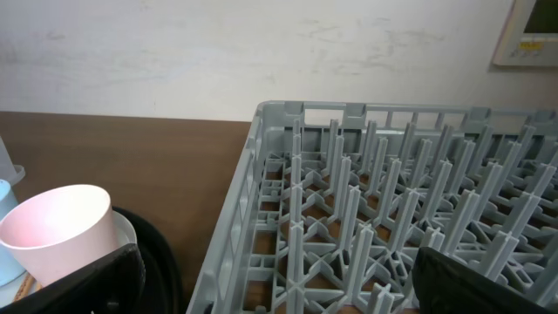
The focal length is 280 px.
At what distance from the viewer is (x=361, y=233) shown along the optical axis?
0.22 meters

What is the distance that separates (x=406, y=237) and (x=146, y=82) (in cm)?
58.3

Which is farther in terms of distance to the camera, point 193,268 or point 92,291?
point 193,268

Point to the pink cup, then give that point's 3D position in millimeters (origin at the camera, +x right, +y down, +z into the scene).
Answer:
(57, 231), at (-201, 70, 258)

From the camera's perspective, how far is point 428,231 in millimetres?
219

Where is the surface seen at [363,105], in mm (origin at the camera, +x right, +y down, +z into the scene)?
(134, -77, 436)

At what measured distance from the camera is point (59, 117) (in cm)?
65.7

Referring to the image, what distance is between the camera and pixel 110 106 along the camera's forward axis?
2.145 ft

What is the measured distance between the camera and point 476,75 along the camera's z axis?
541 mm

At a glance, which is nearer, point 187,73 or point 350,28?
point 350,28

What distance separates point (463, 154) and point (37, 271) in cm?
45.2

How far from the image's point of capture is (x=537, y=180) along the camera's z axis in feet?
1.03

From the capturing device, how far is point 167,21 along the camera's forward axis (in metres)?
0.55

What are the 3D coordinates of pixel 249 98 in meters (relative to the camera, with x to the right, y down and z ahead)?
(-0.057, -0.125, 0.609)

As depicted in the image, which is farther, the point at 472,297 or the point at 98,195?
the point at 98,195

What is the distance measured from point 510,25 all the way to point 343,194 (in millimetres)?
457

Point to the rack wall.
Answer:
(253, 192)

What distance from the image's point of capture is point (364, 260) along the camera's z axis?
0.759 ft

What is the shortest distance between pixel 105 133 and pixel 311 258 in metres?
0.51
